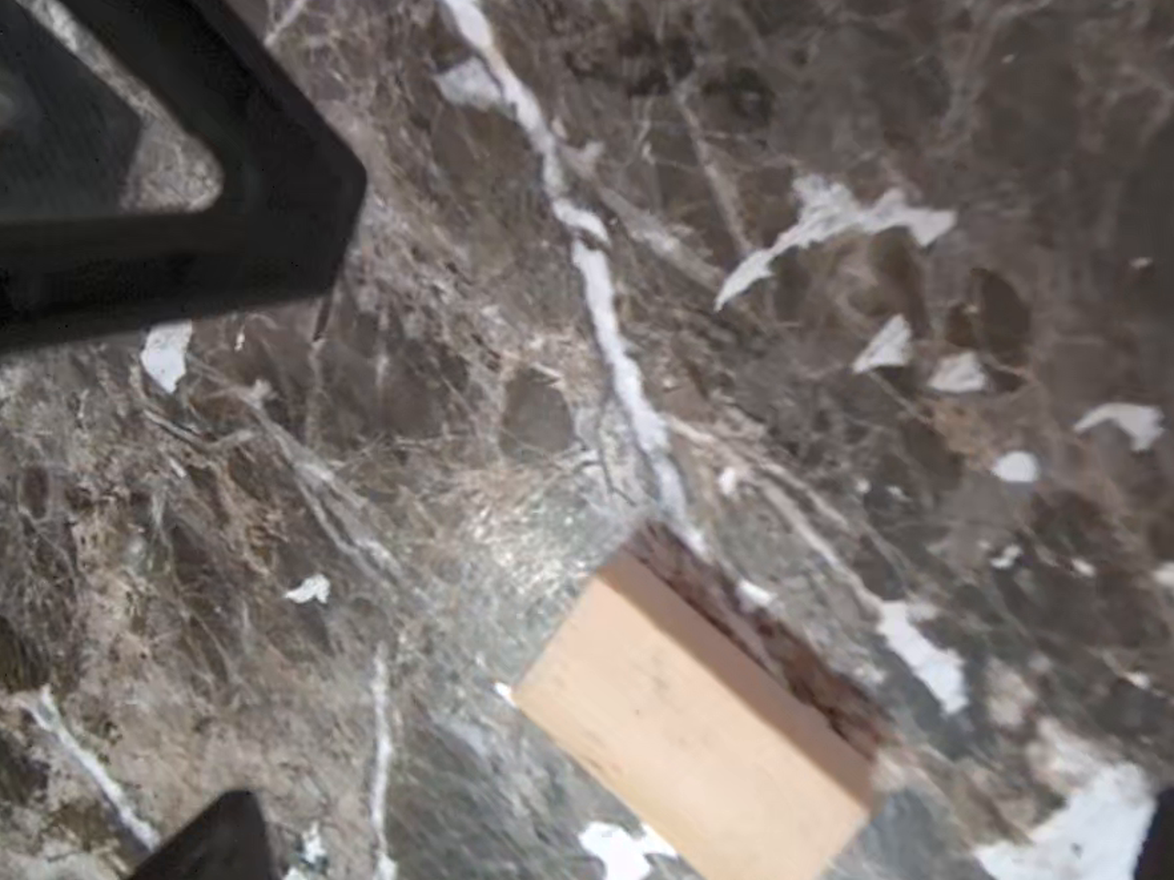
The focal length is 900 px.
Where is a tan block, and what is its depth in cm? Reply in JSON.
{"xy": [718, 755], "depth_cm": 15.4}
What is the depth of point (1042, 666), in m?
0.156
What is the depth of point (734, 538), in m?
0.166
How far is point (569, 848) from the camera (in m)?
0.179
